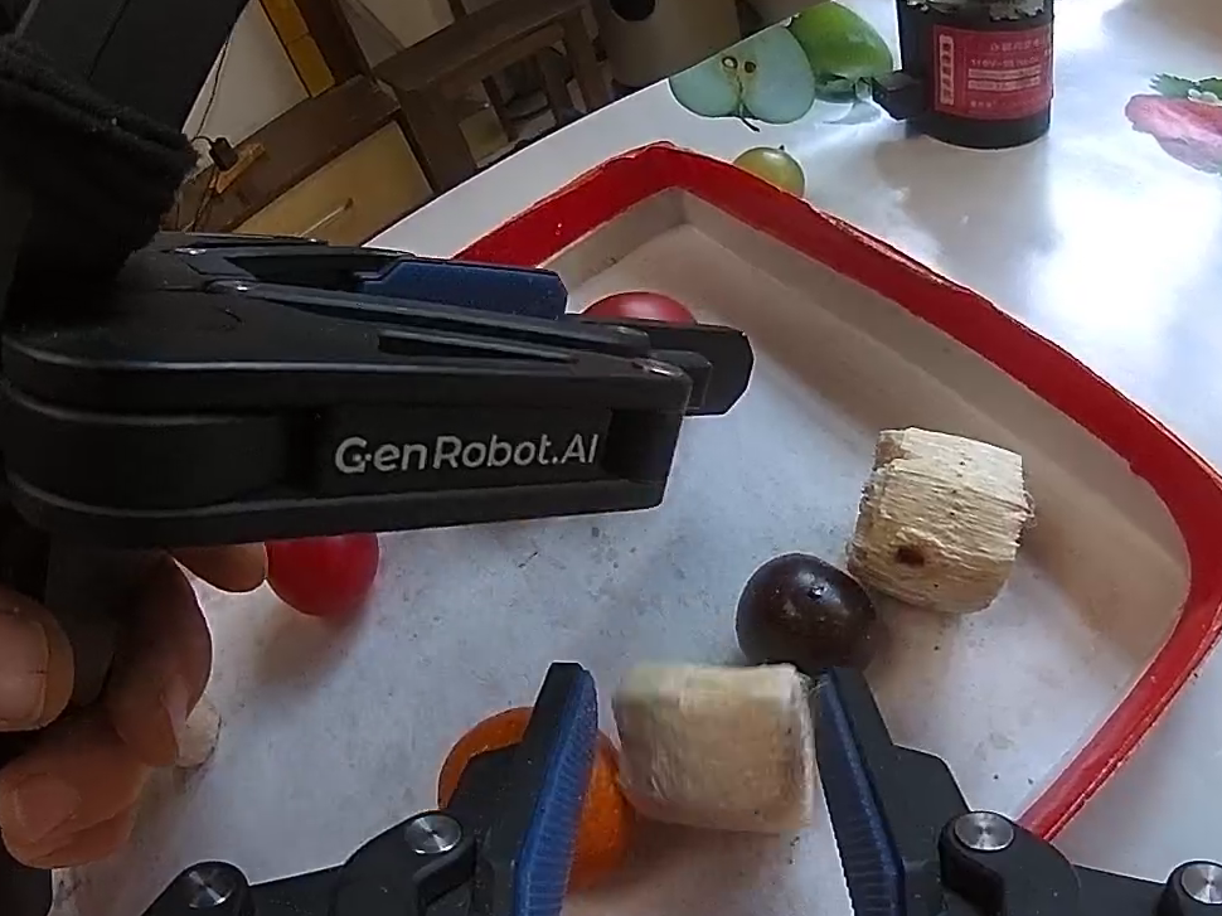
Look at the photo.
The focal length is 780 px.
In this photo, which edge of the small beige cube located at 941,520 faces toward the orange located at 599,867: left or right? Left
From the camera's view, which of left or right makes the statement 'the orange located at 599,867 lies to the ___ of the small beige cube located at 941,520' untrue? Right
